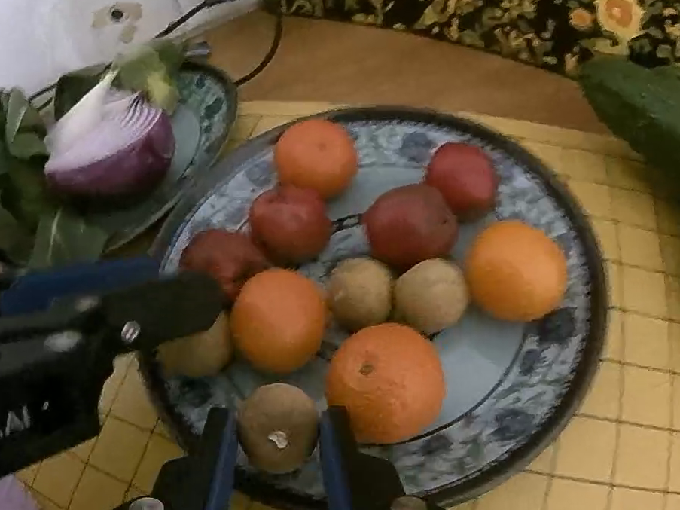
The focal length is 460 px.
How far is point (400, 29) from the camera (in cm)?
27.8
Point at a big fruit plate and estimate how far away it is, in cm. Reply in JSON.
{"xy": [566, 217], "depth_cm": 15.0}
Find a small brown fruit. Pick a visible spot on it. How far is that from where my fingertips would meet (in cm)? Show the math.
Where the fingertips would meet: at (284, 428), depth ≈ 12.9 cm
Small brown fruit: at (277, 427), depth ≈ 11.8 cm
Forward = object depth − fingertip depth = 11.8 − 12.9 = -1.1 cm
Right of the fingertips ≈ -0.2 cm
Down from the fingertips ≈ -0.3 cm
Total distance = √(forward² + right² + down²) = √((-1.1)² + (-0.2)² + (-0.3)²) = 1.2 cm
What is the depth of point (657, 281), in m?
0.143
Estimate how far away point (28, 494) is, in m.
0.161
